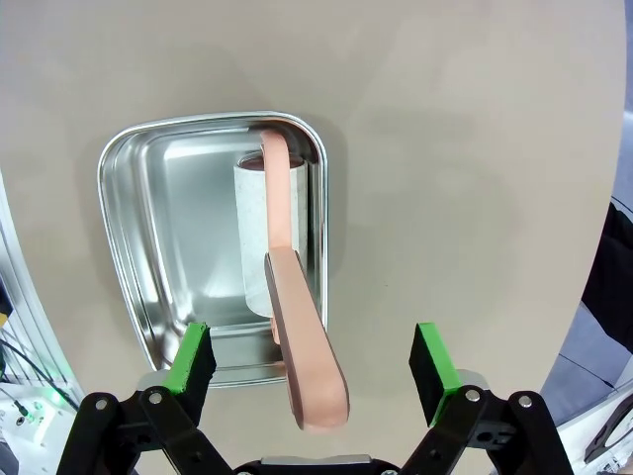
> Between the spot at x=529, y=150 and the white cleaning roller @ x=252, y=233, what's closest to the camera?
The white cleaning roller @ x=252, y=233.
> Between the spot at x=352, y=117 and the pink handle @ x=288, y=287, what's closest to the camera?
The pink handle @ x=288, y=287.
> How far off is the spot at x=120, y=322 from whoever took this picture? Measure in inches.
10.6 in.
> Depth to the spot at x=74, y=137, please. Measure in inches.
8.0 in.
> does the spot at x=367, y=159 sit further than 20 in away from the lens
No.
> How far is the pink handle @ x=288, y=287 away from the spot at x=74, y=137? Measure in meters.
0.189 m.
